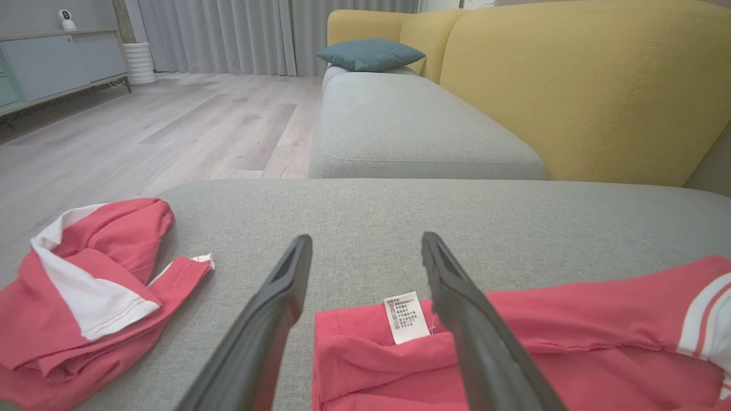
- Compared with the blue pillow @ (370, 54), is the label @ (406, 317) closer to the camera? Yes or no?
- Yes.
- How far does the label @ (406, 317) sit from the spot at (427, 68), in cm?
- 177.5 centimeters.
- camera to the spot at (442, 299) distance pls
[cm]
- 8.3 centimeters.
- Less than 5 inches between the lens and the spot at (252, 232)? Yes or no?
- No.
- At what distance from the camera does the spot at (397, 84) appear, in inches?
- 46.0 inches.
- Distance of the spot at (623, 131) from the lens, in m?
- 0.550 meters.
